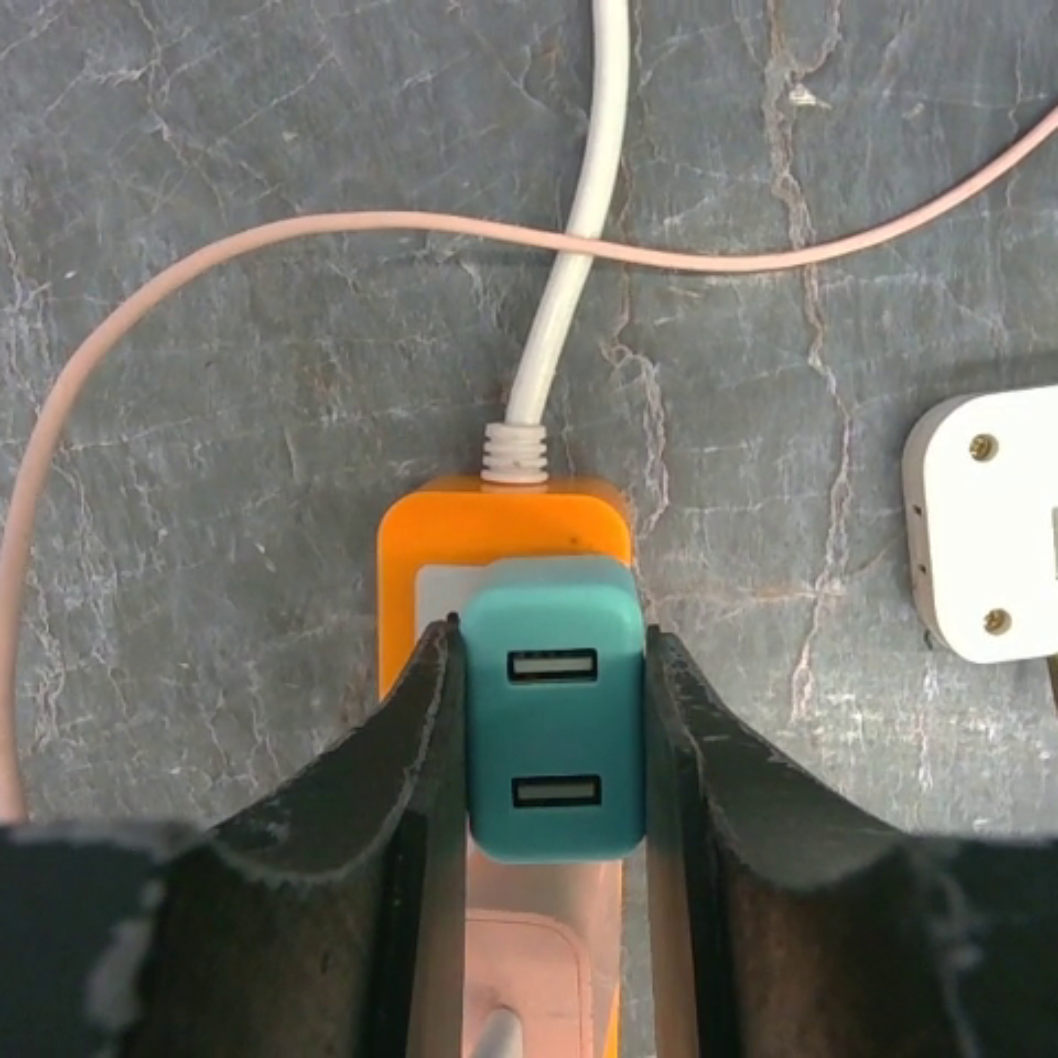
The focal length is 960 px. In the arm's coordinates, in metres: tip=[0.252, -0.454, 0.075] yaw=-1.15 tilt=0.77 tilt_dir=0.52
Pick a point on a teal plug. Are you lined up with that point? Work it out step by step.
Teal plug: at (554, 611)
Spot straight below the gripper: (566, 650)
Gap right in the picture ≈ 0.000 m
Gap up in the picture ≈ 0.009 m
Picture right, in the arm's axes = (cos(yaw), sin(yaw)) = (cos(-1.15), sin(-1.15)) = (0.408, -0.913)
Picture up, in the arm's axes = (-sin(yaw), cos(yaw)) = (0.913, 0.408)
Move = gap right * picture right + gap up * picture up = 0.000 * (0.408, -0.913) + 0.009 * (0.913, 0.408) = (0.008, 0.004) m
Target = tip + move = (0.252, -0.454) + (0.008, 0.004) = (0.260, -0.450) m
Distance to move = sqrt(0.008^2 + 0.004^2) = 0.009 m
Lined up (within 0.02 m)? 0.009 < 0.02, so yes
